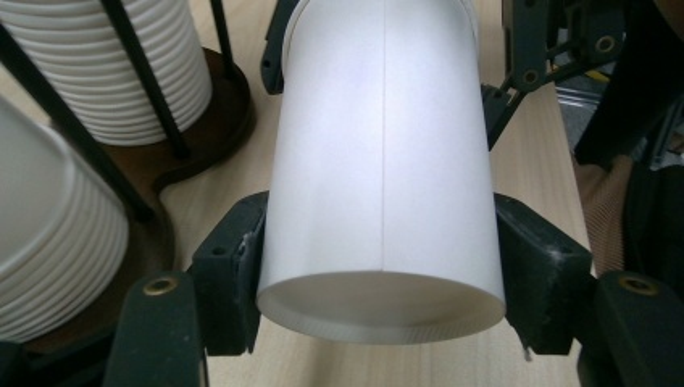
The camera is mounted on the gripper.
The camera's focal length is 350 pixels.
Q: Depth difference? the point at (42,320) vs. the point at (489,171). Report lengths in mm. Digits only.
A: 46
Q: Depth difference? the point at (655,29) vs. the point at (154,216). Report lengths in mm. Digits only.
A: 141
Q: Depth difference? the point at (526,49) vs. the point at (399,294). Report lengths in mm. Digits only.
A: 50
